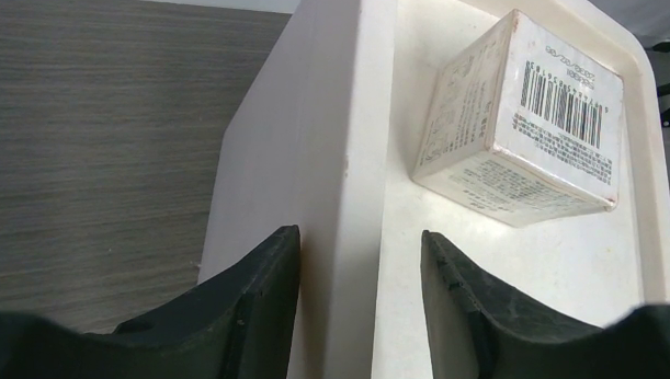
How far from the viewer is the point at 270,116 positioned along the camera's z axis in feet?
0.739

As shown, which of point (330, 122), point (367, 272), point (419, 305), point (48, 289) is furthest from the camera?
point (48, 289)

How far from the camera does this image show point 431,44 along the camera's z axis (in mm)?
197

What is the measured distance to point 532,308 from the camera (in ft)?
0.263

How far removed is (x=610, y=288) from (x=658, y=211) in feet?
0.169

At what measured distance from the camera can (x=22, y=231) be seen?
13.24 inches

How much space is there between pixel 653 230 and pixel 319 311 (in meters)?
0.198

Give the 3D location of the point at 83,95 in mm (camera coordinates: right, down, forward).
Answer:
(-189, -71, 368)

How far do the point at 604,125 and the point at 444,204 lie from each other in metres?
0.064

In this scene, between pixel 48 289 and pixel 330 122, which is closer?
pixel 330 122

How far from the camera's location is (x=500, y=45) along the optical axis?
0.515 ft

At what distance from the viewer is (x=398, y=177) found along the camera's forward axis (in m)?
0.177

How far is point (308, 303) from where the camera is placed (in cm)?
12.7

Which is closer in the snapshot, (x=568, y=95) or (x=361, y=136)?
(x=361, y=136)

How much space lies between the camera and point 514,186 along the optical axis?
0.161m

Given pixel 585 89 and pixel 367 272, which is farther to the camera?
pixel 585 89

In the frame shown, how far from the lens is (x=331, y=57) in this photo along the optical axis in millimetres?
157

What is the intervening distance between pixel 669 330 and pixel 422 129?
15.8 cm

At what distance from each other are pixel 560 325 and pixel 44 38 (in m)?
0.410

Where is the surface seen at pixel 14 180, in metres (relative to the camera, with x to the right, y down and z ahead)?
(-0.221, -0.007, 0.340)

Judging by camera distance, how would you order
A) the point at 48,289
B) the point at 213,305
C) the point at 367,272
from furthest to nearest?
1. the point at 48,289
2. the point at 367,272
3. the point at 213,305

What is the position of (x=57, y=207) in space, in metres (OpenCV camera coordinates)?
(-0.195, 0.013, 0.347)

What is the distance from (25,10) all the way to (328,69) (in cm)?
32.3
